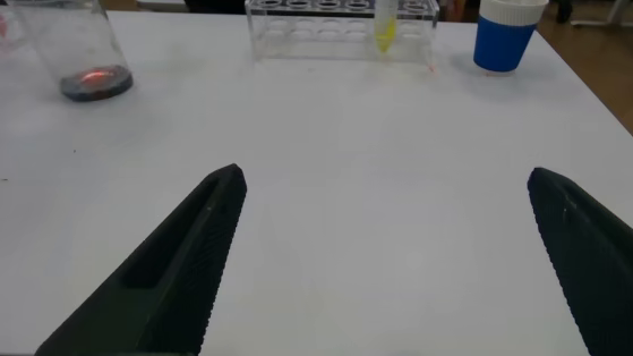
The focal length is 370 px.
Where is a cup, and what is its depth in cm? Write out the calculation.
Location: (512, 5)
Endpoints: (478, 26), (531, 33)
Size in pixels = sqrt((531 - 478)^2 + (33 - 26)^2) = 53 px
True size: about 6.3 cm
Depth = focal length * true size / size in pixels = 370 * 6.3 / 53 = 44.0 cm
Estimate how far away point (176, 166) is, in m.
0.336
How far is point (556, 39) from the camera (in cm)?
247.3
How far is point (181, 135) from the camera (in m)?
0.371
